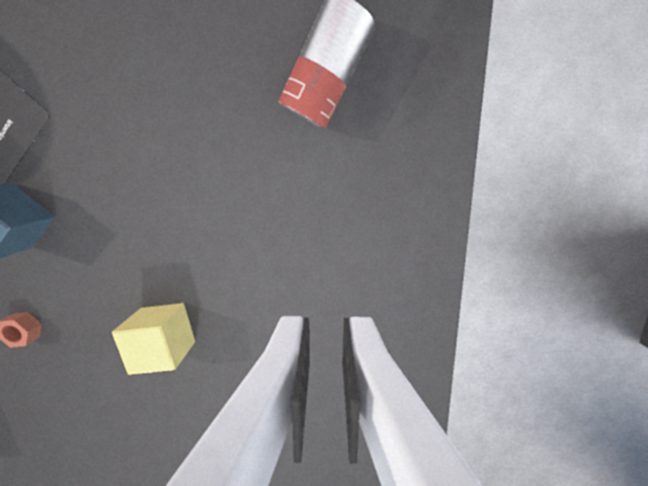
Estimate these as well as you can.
| farther from camera (the battery @ (328, 60) vs the block @ (154, 338)) | The block. |
| the nut @ (24, 325) z distance from camera | 199 mm. |
| the surface at (93, 184) depth from viewpoint | 179 mm. |
| the surface at (507, 42) camera depth | 807 mm. |
| the surface at (227, 275) depth | 194 mm. |
